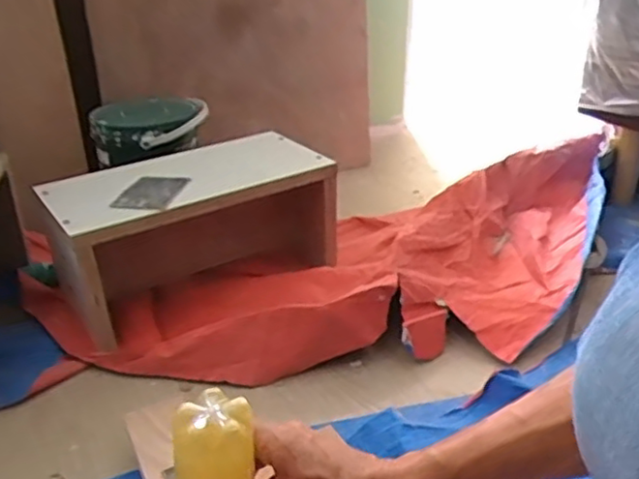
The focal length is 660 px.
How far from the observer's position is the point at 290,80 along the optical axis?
127.9cm

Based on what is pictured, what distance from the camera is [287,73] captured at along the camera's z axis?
1.264 m

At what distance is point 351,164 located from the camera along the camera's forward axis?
4.766 feet

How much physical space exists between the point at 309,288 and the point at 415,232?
0.548ft

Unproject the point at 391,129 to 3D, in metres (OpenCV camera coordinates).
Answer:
(0.184, -0.282, 1.676)

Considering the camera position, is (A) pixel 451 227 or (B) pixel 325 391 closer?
(B) pixel 325 391

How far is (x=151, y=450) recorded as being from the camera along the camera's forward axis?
62.0 centimetres

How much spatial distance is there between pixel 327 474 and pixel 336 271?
0.492 meters

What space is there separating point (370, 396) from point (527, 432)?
35.6 cm

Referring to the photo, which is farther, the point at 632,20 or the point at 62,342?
the point at 632,20

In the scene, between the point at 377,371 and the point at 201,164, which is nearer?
the point at 377,371

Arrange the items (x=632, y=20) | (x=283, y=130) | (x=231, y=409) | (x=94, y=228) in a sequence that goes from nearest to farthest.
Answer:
(x=231, y=409), (x=94, y=228), (x=632, y=20), (x=283, y=130)

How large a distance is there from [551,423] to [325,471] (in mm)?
146

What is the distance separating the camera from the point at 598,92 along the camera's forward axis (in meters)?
1.136

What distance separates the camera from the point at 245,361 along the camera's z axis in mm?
764

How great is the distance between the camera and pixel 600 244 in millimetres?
983

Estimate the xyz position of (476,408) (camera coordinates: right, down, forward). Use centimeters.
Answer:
(16.9, 18.2, 70.4)

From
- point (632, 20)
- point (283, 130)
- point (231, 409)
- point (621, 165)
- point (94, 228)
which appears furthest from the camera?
point (283, 130)

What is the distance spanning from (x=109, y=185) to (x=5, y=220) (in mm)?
170

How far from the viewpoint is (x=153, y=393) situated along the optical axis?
0.757 m

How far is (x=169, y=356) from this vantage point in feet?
2.531

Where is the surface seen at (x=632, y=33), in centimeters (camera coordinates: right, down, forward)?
(50.4, -33.2, 105.7)

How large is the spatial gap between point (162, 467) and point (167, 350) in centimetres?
18.8
